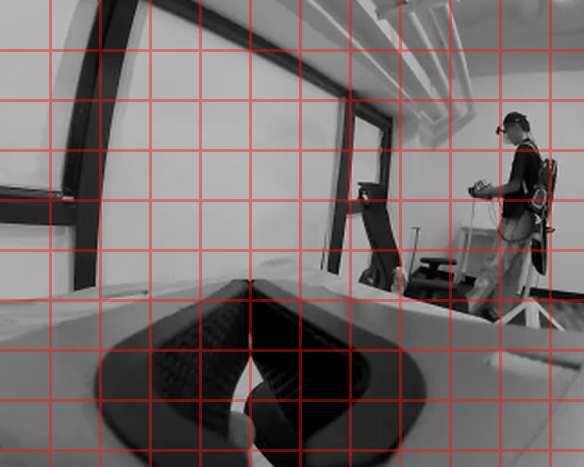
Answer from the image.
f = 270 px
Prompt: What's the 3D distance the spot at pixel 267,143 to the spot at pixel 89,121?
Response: 94.3 cm

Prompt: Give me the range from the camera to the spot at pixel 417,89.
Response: 224.4 cm

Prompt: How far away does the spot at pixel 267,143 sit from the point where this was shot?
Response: 143.1 cm

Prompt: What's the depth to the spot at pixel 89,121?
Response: 65.4 cm

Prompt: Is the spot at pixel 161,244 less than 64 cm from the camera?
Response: No

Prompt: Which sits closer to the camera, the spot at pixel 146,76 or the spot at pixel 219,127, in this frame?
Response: The spot at pixel 146,76

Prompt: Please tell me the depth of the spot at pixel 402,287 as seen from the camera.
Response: 181.4 cm

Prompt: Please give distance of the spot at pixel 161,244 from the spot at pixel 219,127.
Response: 59.3 cm

